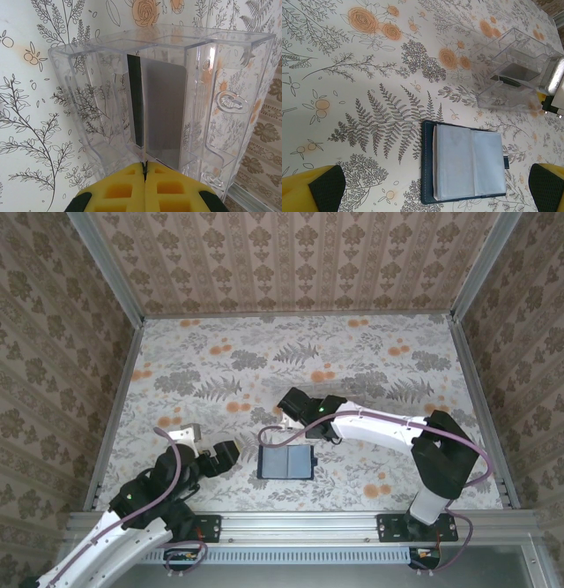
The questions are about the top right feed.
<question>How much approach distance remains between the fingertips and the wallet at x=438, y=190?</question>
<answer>92 mm</answer>
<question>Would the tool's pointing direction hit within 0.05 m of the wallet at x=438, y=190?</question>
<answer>nope</answer>
